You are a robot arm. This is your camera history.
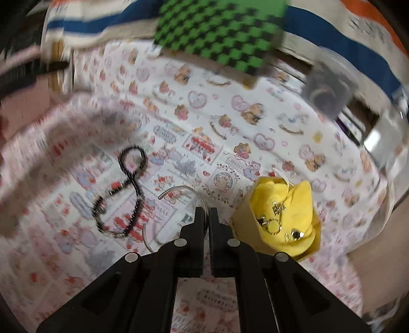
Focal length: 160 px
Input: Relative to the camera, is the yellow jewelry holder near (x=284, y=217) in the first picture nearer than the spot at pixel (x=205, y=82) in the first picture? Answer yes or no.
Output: yes
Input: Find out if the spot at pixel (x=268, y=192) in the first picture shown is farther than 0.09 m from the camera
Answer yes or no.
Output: yes
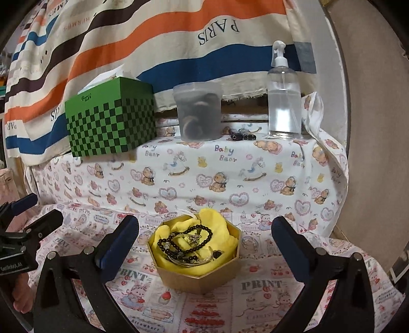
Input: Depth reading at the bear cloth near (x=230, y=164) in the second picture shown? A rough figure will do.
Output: 0.26 m
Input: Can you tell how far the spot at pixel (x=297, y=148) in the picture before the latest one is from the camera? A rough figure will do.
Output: 0.22 m
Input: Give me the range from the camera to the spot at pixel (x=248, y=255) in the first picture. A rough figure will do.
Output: 0.07 m
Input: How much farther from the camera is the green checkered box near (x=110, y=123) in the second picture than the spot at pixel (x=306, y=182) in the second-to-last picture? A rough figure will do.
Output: 0.04 m
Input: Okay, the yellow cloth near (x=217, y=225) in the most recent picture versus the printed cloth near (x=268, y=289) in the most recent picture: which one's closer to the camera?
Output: the printed cloth
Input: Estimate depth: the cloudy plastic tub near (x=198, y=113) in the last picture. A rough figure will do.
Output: 0.26 m
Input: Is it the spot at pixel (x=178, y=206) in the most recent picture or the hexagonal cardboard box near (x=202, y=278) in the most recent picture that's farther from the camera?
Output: the spot at pixel (x=178, y=206) in the most recent picture
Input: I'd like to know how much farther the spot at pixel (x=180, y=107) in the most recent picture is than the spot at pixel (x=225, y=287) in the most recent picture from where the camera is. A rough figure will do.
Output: 0.12 m
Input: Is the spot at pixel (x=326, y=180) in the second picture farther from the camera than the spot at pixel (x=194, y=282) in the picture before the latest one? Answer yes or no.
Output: yes
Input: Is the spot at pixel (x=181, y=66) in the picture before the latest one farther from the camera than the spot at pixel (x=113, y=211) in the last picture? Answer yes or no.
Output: no
